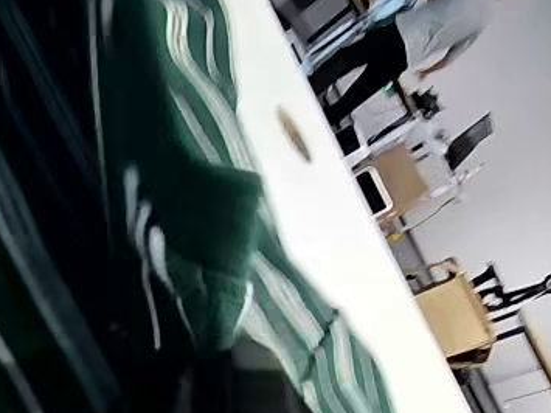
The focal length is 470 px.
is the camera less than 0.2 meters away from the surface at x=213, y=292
Yes

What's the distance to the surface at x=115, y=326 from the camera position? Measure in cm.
10.0

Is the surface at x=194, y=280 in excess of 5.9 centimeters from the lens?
Yes

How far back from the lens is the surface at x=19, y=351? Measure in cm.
8.7

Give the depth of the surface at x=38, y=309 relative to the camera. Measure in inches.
3.7

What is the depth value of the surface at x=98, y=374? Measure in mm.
93

